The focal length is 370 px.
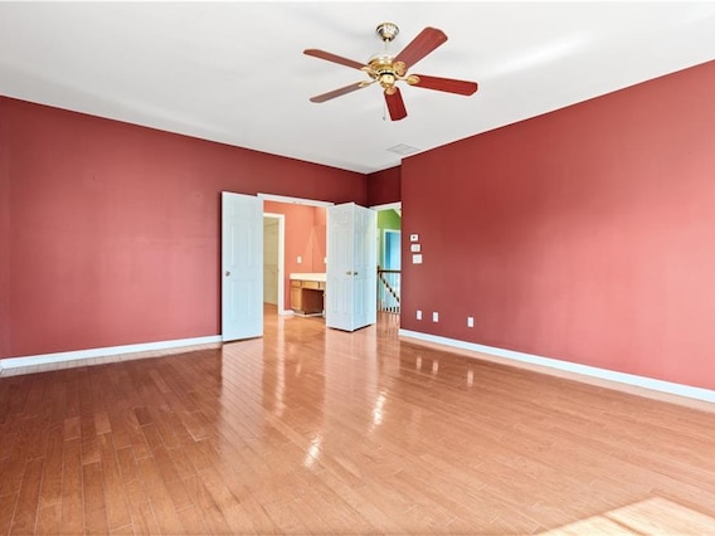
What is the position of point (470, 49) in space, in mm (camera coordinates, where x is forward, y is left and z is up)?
(2924, -902, 1741)

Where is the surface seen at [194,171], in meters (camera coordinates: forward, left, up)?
(5.25, 2.24, 1.33)

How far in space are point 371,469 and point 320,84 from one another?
329cm

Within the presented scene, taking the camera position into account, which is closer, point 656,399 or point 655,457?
point 655,457

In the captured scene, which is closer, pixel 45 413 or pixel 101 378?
pixel 45 413

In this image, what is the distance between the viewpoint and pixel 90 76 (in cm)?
357

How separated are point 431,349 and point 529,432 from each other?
8.04ft

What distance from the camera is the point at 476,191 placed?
191 inches

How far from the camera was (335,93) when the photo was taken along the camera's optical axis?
2998mm

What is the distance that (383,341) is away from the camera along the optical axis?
5499mm

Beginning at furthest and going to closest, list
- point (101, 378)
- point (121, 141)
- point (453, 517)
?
point (121, 141)
point (101, 378)
point (453, 517)

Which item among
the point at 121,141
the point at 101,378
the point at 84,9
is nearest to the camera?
the point at 84,9

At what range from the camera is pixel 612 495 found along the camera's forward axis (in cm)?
185

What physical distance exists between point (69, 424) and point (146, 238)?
269cm

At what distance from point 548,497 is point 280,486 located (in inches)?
54.5

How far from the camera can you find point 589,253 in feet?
12.4

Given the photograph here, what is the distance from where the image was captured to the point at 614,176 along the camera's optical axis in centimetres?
356

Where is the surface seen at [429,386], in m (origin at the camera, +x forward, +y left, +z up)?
(3.50, -0.69, -1.13)

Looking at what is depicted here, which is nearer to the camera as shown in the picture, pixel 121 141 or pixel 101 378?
pixel 101 378

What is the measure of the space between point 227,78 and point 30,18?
4.43 feet

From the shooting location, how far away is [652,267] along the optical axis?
3.33 m

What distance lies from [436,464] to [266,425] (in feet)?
4.07

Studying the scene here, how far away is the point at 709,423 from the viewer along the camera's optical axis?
2613mm
